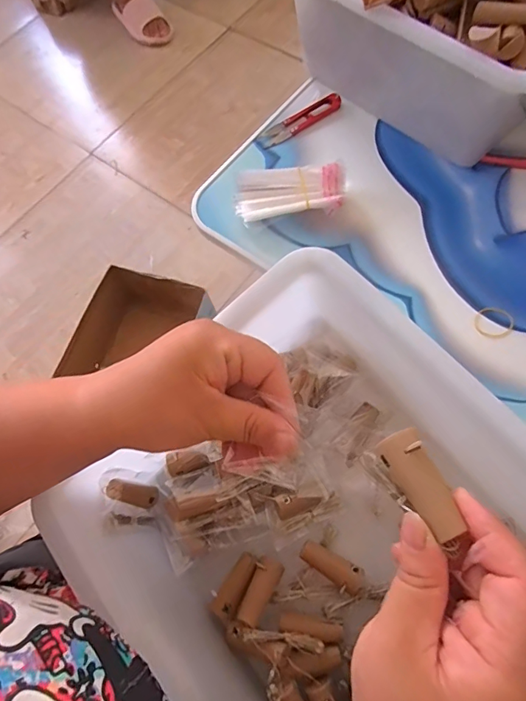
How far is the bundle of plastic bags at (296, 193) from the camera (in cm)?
42.9
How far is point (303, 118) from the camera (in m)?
0.474
